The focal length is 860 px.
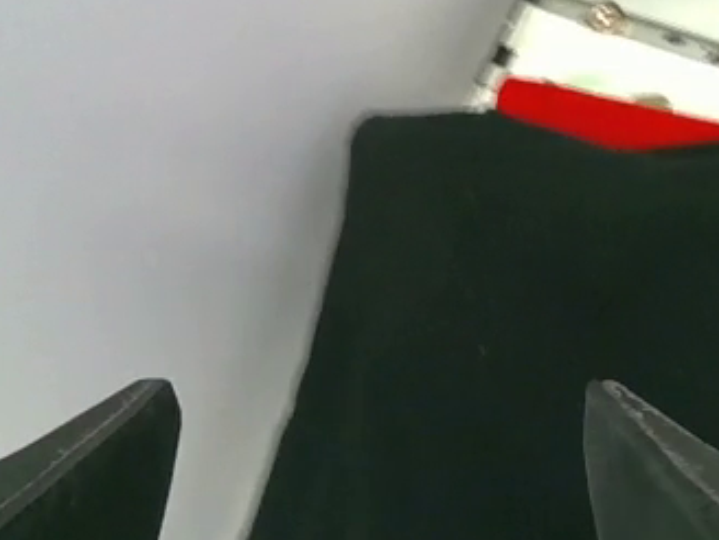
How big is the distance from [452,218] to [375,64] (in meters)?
0.068

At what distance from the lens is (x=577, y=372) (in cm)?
24.8

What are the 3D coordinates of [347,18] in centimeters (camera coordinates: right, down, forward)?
(-0.4, -8.4, 28.6)

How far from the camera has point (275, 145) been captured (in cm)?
28.6

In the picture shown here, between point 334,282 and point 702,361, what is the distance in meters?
0.134

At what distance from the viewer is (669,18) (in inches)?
12.09

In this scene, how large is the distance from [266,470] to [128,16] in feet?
0.602

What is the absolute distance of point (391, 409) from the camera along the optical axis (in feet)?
0.913

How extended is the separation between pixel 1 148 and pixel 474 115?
5.67 inches

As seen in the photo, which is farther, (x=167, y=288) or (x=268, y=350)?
(x=268, y=350)

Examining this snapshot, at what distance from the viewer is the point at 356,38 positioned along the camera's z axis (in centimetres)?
29.3

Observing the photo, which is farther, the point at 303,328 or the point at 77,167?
the point at 303,328

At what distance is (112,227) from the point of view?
249 millimetres

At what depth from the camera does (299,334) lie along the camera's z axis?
0.342 metres

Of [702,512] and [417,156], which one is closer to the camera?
[702,512]

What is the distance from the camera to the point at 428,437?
0.881ft

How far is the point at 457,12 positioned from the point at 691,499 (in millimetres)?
272

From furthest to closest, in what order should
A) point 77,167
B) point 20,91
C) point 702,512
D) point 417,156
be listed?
point 417,156 > point 77,167 > point 20,91 > point 702,512

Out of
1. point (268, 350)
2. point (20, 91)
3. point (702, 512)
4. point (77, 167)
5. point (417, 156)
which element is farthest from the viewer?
point (268, 350)

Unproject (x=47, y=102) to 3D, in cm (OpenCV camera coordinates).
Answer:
(-7.6, -4.1, 21.5)

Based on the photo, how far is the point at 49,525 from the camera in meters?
0.100

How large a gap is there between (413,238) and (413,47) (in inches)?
3.13

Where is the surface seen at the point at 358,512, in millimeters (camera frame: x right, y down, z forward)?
(0, 78, 279)
